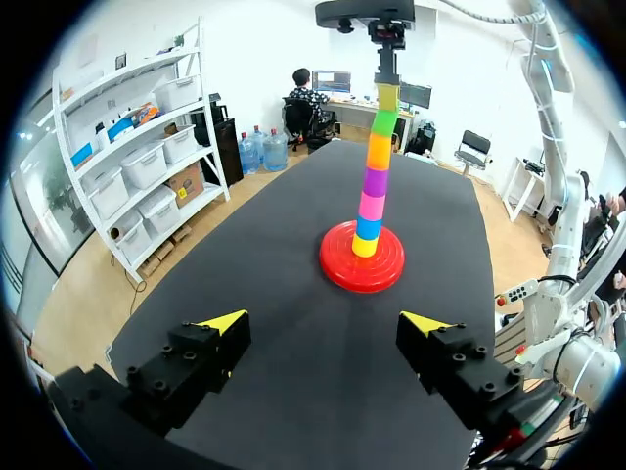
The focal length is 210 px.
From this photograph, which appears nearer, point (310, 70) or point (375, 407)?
point (375, 407)

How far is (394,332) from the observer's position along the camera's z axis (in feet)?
0.99

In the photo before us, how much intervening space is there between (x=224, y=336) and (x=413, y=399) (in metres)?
0.30

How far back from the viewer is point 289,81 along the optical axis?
2.14m

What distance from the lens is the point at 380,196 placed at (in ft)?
0.96

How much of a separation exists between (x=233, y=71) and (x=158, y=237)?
1.76 m

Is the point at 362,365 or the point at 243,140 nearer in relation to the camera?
the point at 362,365

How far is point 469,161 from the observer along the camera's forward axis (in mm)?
1455

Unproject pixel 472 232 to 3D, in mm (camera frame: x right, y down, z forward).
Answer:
(442, -20, 491)

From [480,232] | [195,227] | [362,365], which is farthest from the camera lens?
[195,227]

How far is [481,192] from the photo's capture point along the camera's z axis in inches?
78.74

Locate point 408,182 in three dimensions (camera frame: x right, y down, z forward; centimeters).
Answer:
(29.9, -19.8, 65.9)

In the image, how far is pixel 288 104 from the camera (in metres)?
1.92

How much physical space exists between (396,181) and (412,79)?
237.8 centimetres

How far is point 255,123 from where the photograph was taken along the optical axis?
208.2cm

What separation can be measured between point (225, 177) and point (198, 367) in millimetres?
2009

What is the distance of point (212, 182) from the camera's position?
1.70 meters
